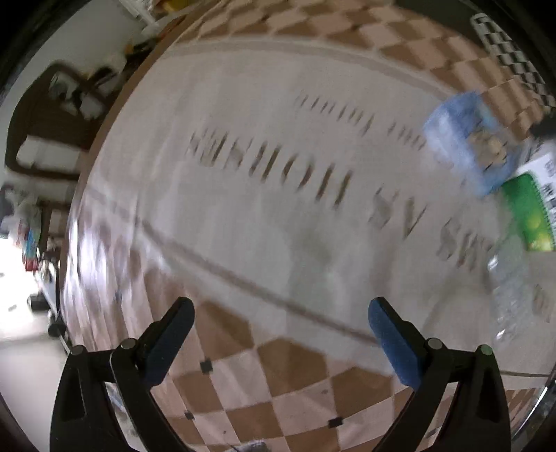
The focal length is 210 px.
Q: Point column 250, row 224 is how far from the camera (centimeters)?
A: 16.1 cm.
Q: Between point column 405, row 222 and point column 141, row 254, how much farther out is the latter (centimeters)?
A: 3.8 cm.
Q: Can you tell if point column 406, row 272 is closer to the camera than point column 336, row 154?
A: Yes.
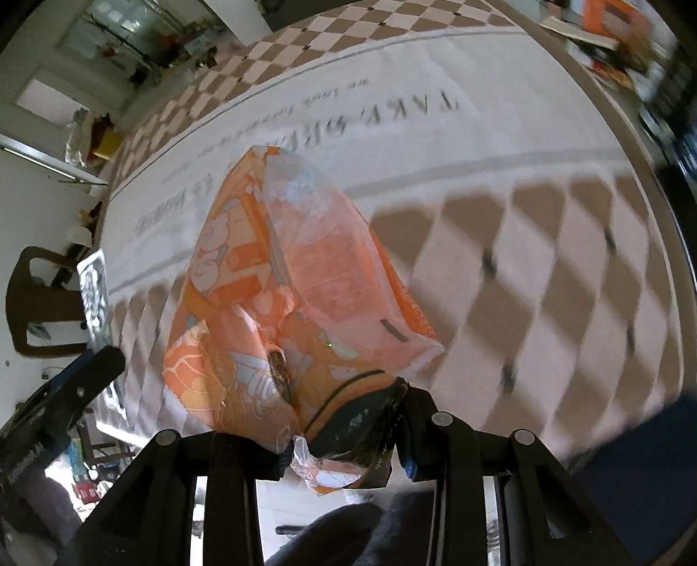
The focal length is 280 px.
Q: Point column 499, row 300 is how far from the camera (centimeters)?
A: 18.2 cm.
Q: Can you tell if point column 353, row 167 is closer to the camera than point column 266, row 128?
A: Yes.
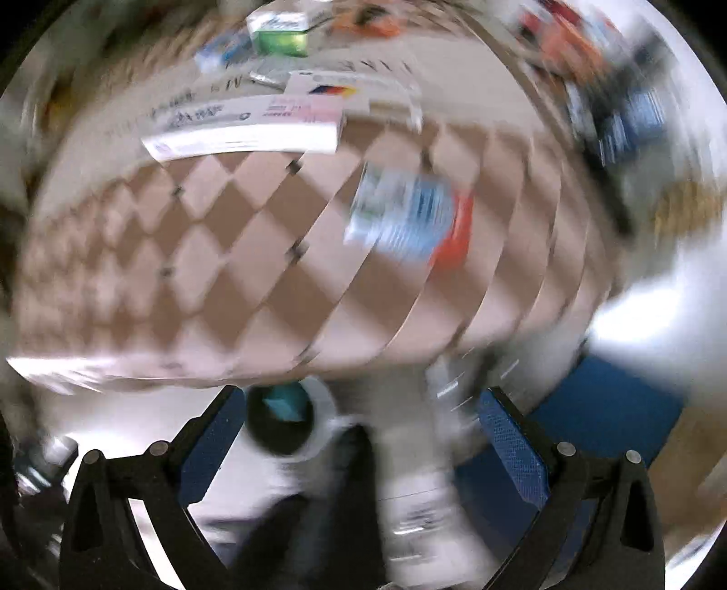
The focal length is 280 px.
Q: Point column 481, row 307 is how far from the camera (centimeters)?
A: 22.5 cm.
Q: Can you tell if point column 226, row 523 is closer to the camera than point column 187, row 130?
A: No.
